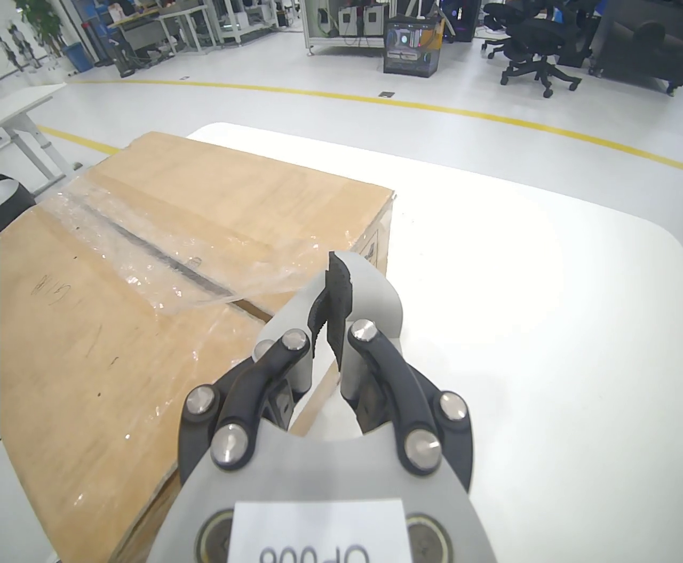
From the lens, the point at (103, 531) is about nine centimetres away.
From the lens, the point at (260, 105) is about two hundred twenty-four centimetres away.
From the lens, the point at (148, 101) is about two hundred sixty centimetres away.
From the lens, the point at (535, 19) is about one hundred seventy-five centimetres away.
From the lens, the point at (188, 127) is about two hundred twelve centimetres away.
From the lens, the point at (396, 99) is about two hundred two centimetres away.
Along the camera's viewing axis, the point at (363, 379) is eight centimetres out.
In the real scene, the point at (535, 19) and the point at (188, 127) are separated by two hundred ninety-seven centimetres, point to point.
